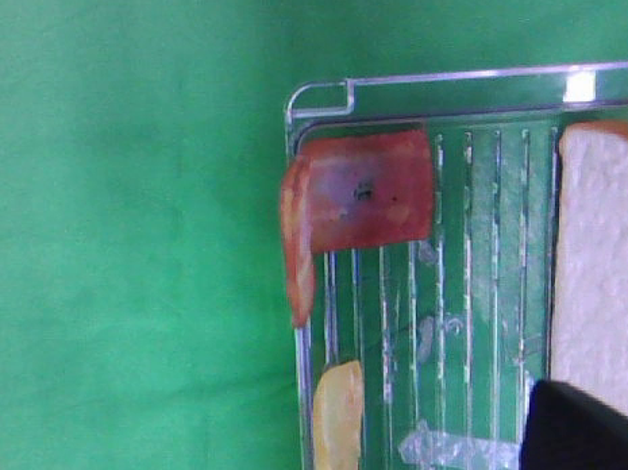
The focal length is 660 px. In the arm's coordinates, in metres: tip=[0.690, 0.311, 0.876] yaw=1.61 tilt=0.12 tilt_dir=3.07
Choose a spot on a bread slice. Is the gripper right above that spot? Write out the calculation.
Bread slice: at (620, 334)
Going straight down, the gripper lands at: (245, 245)
Offset right in the picture ≈ 0.124 m
Offset up in the picture ≈ -0.018 m
Picture right, in the arm's axes = (cos(yaw), sin(yaw)) = (cos(1.61), sin(1.61)) = (-0.039, 0.999)
Picture up, in the arm's axes = (-sin(yaw), cos(yaw)) = (-0.999, -0.039)
Move = offset right · picture right + offset up · picture up = 0.124 · (-0.039, 0.999) + (-0.018) · (-0.999, -0.039) = (0.013, 0.125) m
Goal = tip + move = (0.690, 0.311) + (0.013, 0.125) = (0.703, 0.436) m
Distance to move = √(0.013² + 0.125²) = 0.126 m
Lined up (within 0.02 m)? 0.126 ≥ 0.02, so no
